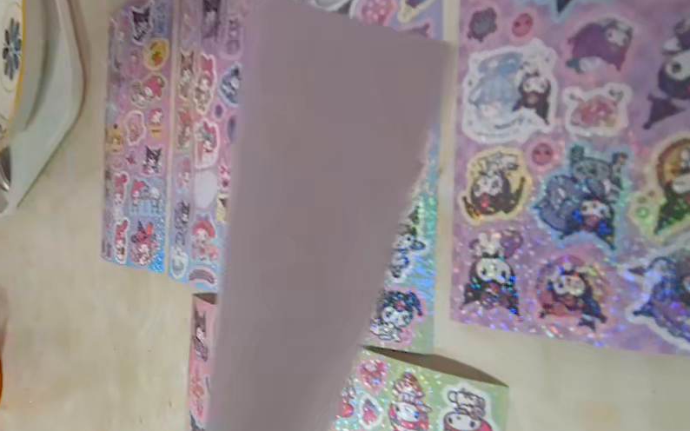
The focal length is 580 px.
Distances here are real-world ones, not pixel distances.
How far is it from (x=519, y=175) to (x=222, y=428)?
0.17m

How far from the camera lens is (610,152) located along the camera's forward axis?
0.687ft

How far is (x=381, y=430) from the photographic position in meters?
0.26

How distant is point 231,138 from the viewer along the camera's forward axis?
31.7 cm

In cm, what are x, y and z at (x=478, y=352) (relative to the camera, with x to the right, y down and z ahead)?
(4.6, 4.8, 23.6)

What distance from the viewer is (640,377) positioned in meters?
0.20

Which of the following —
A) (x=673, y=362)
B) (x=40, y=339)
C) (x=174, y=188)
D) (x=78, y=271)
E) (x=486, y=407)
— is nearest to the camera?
(x=673, y=362)

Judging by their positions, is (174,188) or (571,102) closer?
(571,102)

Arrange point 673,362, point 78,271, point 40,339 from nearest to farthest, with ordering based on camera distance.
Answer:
1. point 673,362
2. point 78,271
3. point 40,339

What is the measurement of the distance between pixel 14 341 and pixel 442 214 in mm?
489

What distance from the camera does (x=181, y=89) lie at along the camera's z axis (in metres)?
0.35

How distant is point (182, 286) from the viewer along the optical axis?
353mm

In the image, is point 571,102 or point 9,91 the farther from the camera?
point 9,91

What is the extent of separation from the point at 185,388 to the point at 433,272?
0.18m

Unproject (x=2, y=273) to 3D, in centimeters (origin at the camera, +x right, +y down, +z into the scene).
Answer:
(-36.9, 5.6, 56.0)

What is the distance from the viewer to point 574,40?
0.22 m

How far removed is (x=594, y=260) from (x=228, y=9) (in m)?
0.21

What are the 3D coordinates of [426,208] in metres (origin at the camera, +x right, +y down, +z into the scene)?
(0.028, -0.002, 0.249)

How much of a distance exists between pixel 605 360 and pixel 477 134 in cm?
8.3

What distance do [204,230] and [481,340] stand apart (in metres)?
0.17

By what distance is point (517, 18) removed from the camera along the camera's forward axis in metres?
0.23

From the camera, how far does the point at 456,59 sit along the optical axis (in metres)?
0.24

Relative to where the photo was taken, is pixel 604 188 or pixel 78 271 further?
pixel 78 271
